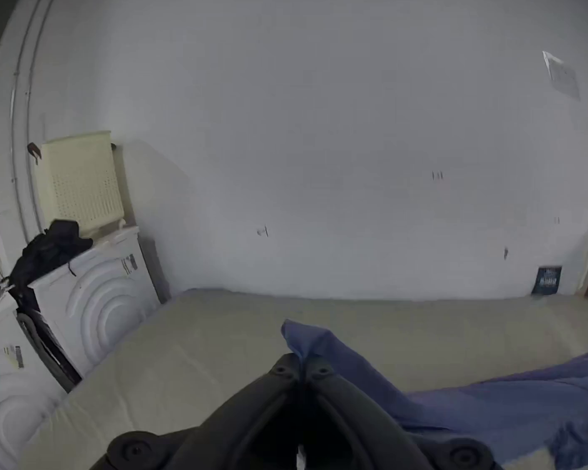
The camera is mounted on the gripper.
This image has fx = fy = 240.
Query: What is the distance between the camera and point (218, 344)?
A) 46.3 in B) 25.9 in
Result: B)
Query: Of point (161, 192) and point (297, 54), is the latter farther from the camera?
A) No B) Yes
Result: A)
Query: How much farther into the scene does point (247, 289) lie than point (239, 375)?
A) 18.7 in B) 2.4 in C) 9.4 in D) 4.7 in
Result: A)
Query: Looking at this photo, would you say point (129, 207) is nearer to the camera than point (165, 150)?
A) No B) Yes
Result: A)
